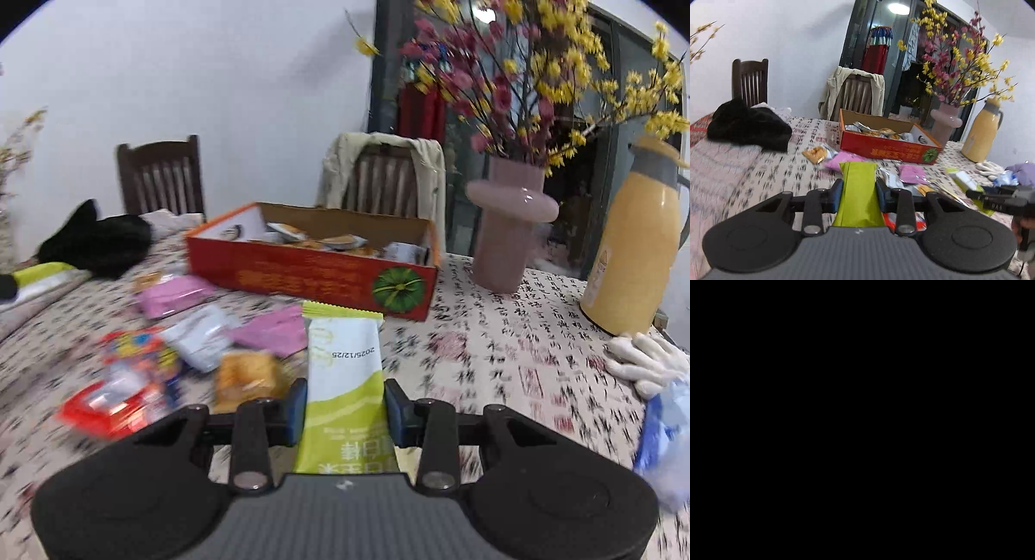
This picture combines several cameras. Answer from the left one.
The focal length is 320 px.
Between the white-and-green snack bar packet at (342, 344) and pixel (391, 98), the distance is 190.6 cm.
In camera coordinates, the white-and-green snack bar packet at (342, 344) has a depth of 15.8 cm.
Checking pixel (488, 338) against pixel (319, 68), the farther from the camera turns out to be pixel (319, 68).
